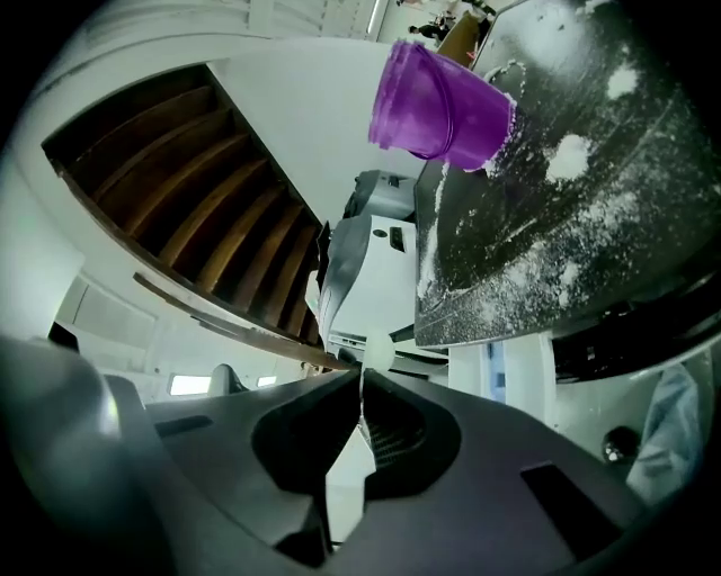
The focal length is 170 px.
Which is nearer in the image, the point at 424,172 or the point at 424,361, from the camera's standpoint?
the point at 424,172

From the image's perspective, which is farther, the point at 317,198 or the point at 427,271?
the point at 317,198

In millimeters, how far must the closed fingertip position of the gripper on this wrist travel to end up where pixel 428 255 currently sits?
278

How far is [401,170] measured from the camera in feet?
4.02

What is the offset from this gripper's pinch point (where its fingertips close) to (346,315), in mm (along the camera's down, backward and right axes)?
(42, -444, -50)

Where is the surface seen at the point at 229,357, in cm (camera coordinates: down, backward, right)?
(119.6, -230.3, -227.4)

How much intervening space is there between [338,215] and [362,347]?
1530mm

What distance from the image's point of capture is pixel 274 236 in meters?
1.34

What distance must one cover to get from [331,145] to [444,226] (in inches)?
55.13

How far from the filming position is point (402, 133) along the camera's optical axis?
0.17 m

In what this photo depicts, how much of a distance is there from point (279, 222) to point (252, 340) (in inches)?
44.37

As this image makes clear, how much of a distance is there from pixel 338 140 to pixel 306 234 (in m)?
0.97

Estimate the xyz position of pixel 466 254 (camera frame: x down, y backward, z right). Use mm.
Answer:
(-44, -208, 141)

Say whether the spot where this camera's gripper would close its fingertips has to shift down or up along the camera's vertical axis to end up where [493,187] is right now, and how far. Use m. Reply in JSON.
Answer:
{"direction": "up", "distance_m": 0.179}

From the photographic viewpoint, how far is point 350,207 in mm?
1050

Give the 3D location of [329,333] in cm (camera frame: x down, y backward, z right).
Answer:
(18.3, -63.9, -13.3)

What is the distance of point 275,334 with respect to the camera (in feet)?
4.18

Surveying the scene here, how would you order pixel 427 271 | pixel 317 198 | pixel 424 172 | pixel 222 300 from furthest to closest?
pixel 317 198
pixel 222 300
pixel 424 172
pixel 427 271

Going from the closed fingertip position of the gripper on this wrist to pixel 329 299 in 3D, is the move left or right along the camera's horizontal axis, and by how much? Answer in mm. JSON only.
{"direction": "left", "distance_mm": 105}

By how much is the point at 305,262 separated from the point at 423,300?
62.61 inches

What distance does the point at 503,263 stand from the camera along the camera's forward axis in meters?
0.15

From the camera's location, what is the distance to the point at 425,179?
17.30 inches

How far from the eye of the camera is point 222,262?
35.45 inches

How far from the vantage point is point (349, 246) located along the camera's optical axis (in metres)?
0.54

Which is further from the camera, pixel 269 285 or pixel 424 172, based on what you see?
pixel 269 285

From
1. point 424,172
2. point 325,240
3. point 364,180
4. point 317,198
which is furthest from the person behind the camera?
point 317,198

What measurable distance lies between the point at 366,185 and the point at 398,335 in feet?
3.06
